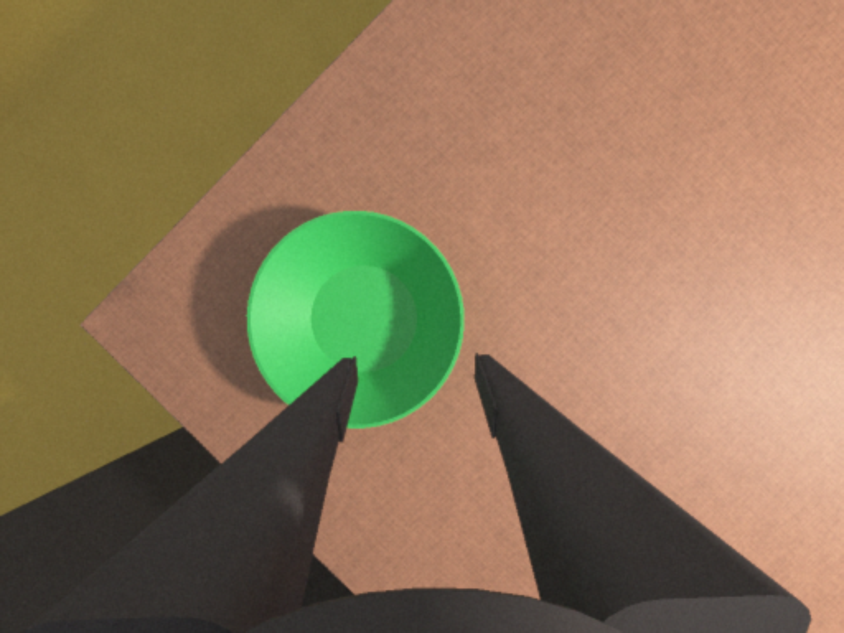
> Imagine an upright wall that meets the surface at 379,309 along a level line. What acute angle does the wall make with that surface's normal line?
0 deg.
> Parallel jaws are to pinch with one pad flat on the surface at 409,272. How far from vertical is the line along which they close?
48 deg.
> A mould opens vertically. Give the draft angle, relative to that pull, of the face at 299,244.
40 deg.
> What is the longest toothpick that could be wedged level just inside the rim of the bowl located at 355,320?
13.9 cm.
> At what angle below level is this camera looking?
89 deg.
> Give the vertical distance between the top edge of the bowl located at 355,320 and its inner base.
3.4 cm.
